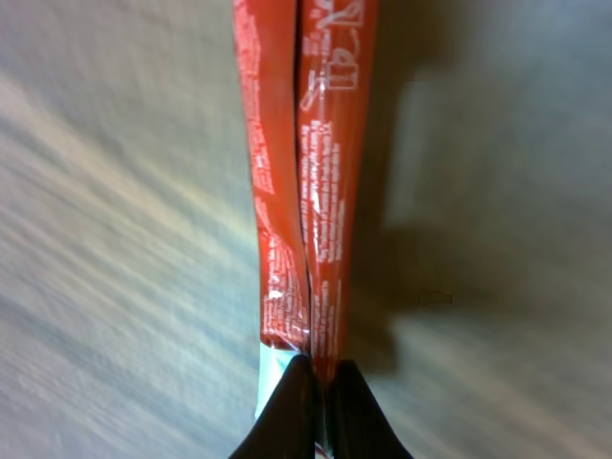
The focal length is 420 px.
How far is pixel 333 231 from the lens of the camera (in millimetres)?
81

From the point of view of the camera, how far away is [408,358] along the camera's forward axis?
111mm

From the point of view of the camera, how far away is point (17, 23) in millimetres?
111

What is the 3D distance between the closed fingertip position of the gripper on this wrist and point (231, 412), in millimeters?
55

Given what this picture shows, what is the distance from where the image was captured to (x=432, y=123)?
9.0 centimetres

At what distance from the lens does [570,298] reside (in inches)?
3.69

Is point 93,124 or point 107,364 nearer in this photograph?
point 93,124

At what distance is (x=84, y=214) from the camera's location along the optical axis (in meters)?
0.12

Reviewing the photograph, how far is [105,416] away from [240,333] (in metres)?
0.07

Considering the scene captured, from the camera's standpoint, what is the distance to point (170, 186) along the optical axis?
4.49 inches

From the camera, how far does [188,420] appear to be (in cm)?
14.1

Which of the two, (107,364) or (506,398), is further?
(107,364)

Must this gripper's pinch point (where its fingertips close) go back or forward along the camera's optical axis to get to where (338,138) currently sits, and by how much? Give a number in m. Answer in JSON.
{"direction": "back", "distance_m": 0.020}

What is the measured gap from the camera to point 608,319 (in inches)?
3.65

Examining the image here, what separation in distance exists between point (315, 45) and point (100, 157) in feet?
0.25

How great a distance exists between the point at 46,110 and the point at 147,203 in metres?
0.04

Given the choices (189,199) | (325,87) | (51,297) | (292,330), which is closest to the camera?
(325,87)

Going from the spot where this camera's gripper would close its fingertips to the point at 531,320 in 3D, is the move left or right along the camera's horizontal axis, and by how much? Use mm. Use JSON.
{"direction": "right", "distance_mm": 50}

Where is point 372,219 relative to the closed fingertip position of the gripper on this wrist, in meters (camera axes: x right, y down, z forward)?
(0.011, -0.037, 0.006)

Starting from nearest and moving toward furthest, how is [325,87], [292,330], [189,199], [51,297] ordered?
[325,87]
[292,330]
[189,199]
[51,297]

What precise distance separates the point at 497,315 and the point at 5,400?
0.595 feet

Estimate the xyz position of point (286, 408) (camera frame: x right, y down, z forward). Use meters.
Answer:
(-0.003, 0.030, 0.069)

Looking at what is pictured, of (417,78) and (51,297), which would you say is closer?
(417,78)

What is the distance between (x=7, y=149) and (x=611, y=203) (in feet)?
0.53

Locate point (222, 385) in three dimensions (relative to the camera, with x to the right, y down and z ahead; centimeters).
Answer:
(-2.6, 4.9, 13.2)

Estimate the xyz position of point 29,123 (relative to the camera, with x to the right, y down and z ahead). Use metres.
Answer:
(-0.078, -0.030, 0.120)
